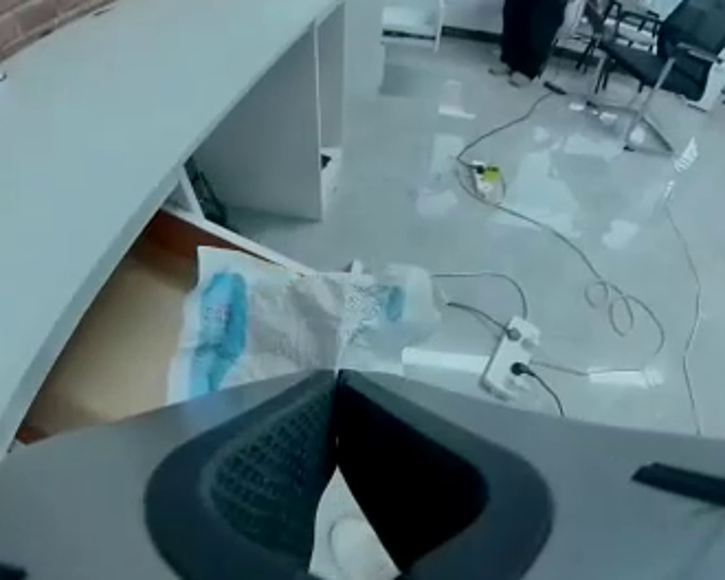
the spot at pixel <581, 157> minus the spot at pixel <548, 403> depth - 2.1 ft
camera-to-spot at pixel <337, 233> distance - 4.0 ft
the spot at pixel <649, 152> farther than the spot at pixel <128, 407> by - 4.2 ft
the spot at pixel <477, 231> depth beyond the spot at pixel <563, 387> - 1.0 ft
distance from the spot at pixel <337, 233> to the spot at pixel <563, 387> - 3.0 ft
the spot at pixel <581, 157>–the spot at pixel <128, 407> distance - 6.9 ft
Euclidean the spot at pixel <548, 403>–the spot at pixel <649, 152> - 6.2 ft
